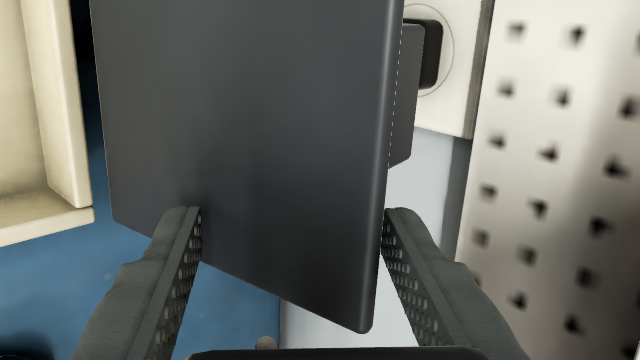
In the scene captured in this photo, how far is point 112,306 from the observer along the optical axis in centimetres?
10.7

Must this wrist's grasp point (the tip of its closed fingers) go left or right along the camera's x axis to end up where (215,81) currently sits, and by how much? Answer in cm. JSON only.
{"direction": "left", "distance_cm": 2.4}

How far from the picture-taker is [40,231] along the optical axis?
0.656 feet

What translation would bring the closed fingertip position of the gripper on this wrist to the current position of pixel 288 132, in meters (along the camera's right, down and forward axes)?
(0.000, -0.030, -0.022)

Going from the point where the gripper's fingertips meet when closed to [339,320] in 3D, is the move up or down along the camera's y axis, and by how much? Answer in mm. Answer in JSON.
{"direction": "down", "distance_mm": 26}

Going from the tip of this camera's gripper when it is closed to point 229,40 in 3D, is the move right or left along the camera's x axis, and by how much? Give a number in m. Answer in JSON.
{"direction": "left", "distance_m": 0.018}

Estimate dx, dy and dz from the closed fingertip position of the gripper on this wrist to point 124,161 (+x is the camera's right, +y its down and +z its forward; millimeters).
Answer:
(-68, -24, 31)

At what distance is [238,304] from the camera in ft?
1.282

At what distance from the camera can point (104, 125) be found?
0.655ft

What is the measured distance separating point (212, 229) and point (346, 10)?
0.300 feet

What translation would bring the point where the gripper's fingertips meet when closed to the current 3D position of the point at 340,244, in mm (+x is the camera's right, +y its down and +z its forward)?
(15, 2, -22)

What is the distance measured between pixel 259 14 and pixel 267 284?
0.086 m

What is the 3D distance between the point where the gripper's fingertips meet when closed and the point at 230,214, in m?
0.022

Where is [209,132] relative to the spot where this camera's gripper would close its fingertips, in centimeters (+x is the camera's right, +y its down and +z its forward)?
(-2.8, -3.2, -0.2)

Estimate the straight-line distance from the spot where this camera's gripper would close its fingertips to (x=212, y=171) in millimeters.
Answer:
34

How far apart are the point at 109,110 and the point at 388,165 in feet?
0.391

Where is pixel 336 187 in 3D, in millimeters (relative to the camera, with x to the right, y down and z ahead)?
(5, 2, 141)

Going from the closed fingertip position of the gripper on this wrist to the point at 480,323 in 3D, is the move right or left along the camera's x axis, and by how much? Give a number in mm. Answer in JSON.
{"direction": "right", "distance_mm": 43}

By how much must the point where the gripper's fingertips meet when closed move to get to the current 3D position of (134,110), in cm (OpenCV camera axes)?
(-6.0, -4.2, 1.8)

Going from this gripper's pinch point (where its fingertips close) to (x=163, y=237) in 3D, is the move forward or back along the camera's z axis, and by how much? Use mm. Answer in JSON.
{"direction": "back", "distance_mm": 28}
